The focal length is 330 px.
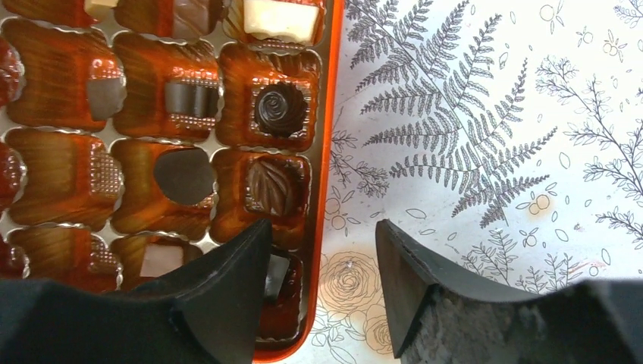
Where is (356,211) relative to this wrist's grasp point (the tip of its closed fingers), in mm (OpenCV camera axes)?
(19, -3, 45)

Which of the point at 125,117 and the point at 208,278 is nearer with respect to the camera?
the point at 208,278

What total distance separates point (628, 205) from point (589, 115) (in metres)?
0.06

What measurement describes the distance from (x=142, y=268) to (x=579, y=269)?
0.822 feet

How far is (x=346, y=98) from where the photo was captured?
0.18 meters

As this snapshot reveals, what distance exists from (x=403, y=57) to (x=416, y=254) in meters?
0.13

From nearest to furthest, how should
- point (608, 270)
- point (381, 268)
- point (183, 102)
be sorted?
point (381, 268)
point (183, 102)
point (608, 270)

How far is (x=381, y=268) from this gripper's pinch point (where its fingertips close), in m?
0.03

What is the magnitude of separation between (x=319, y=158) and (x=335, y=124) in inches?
2.36

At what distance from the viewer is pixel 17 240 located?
14.5 cm

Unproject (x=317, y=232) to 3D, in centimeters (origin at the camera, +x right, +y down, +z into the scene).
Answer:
(-0.3, 1.9, 13.5)

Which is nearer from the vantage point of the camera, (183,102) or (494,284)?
(494,284)

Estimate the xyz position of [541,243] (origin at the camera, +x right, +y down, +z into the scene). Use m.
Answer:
(0.132, 0.035, 0.199)

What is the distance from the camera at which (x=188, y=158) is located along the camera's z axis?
15.8 cm

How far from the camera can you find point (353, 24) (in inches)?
7.08

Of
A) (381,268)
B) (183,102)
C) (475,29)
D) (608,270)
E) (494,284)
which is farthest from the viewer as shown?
(608,270)

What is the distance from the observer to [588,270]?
0.20 metres

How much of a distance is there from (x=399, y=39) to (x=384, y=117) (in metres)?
0.04

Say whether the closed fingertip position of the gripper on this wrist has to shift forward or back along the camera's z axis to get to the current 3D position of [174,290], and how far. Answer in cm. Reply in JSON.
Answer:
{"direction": "back", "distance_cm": 8.0}

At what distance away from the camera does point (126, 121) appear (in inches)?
5.78

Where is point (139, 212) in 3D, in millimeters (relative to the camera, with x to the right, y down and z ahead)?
(-88, 13, 154)

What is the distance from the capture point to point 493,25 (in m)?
0.18

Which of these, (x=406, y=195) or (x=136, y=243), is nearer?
(x=136, y=243)

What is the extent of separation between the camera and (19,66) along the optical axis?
0.14 m

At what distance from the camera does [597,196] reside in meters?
0.20

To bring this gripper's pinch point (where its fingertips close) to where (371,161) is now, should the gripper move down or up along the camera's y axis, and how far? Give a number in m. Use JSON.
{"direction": "up", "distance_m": 0.032}

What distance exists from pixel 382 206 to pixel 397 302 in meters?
0.09
